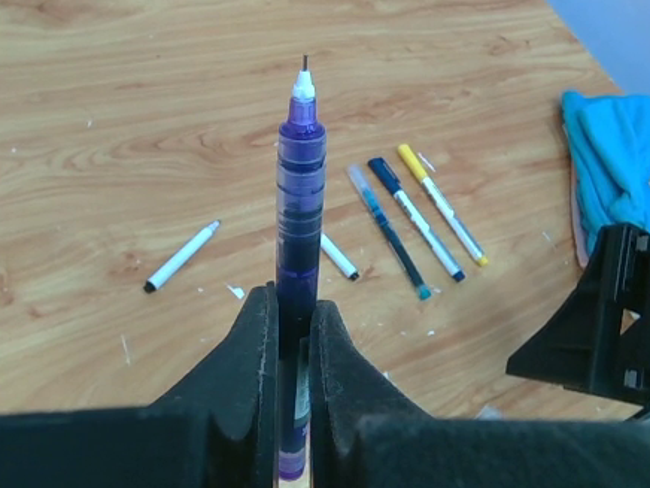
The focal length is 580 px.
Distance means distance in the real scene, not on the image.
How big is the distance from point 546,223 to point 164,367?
0.412 m

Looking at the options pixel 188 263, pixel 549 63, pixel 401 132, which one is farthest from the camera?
pixel 549 63

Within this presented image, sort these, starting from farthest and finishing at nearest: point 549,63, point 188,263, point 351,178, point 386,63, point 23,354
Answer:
point 549,63, point 386,63, point 351,178, point 188,263, point 23,354

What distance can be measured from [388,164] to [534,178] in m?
0.178

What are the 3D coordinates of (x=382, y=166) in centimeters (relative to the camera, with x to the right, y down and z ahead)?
(5.4, -7.4, 55.6)

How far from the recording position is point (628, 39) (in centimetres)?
82.3

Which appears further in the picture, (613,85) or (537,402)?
(613,85)

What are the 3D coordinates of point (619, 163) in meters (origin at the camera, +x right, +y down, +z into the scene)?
(0.314, -0.086, 0.630)

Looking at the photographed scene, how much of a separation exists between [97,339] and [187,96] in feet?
0.801

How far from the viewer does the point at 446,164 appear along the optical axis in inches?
23.69

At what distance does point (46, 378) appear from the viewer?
0.372 metres

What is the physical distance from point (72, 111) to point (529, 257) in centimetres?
44.2

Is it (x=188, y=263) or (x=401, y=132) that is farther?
(x=401, y=132)

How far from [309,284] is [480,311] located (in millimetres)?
419

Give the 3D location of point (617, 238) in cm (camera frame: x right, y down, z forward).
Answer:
(17.3, -0.4, 35.0)

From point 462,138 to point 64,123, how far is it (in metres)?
0.398

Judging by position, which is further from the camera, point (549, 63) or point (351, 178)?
point (549, 63)

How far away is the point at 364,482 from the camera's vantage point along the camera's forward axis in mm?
33

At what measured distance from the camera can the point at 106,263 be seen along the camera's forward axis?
42.4cm

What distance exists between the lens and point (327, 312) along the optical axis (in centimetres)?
13.0

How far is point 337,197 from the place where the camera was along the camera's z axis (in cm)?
53.0

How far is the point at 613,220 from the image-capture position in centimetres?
60.2

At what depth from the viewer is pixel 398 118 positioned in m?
0.612
